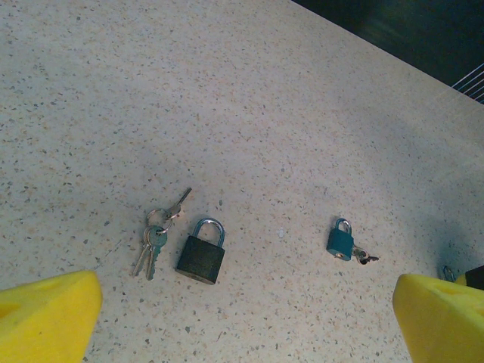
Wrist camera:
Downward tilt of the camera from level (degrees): 53
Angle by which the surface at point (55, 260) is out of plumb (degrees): 90
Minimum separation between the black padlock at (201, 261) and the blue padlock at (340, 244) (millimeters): 113
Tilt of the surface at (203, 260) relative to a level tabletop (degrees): 2
